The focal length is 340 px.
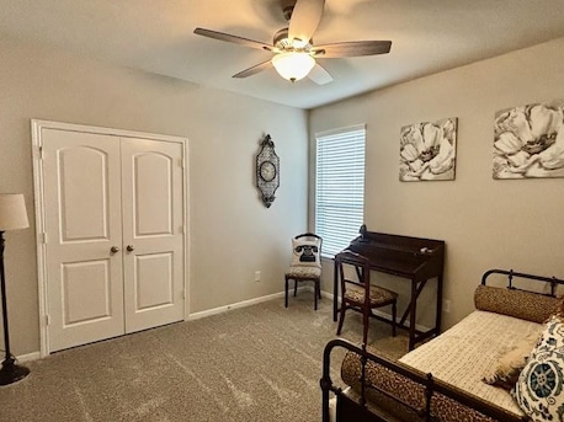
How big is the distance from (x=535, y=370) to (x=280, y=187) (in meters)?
3.64

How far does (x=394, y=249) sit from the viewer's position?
3.53 meters

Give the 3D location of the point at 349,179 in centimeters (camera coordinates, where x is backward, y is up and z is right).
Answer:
(-434, 41, 88)

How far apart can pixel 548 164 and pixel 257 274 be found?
331 cm

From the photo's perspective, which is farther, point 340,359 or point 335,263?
point 335,263

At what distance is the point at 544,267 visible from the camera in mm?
2597

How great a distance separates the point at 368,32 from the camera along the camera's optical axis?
2531mm

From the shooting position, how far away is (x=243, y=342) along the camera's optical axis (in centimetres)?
331

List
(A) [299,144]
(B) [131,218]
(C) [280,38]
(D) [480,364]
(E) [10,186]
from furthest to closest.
(A) [299,144]
(B) [131,218]
(E) [10,186]
(C) [280,38]
(D) [480,364]

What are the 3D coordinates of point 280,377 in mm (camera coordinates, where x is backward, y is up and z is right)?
(-2669, -1317, -6)

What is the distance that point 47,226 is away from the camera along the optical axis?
3084 millimetres

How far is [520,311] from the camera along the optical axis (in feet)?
7.86

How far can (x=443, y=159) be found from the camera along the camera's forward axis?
3.24 meters

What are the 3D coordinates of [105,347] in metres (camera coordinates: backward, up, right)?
(-3.26, -1.29, -1.65)

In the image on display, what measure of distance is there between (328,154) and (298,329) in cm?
234

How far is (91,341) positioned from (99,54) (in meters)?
2.67

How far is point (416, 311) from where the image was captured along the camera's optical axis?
3543 mm

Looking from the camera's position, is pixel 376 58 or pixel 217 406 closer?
pixel 217 406

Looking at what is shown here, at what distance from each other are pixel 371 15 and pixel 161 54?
184 centimetres

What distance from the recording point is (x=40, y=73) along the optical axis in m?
3.00

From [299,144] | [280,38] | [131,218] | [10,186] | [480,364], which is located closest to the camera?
[480,364]

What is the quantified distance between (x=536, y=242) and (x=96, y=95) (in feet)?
13.4

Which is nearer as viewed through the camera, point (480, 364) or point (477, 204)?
point (480, 364)
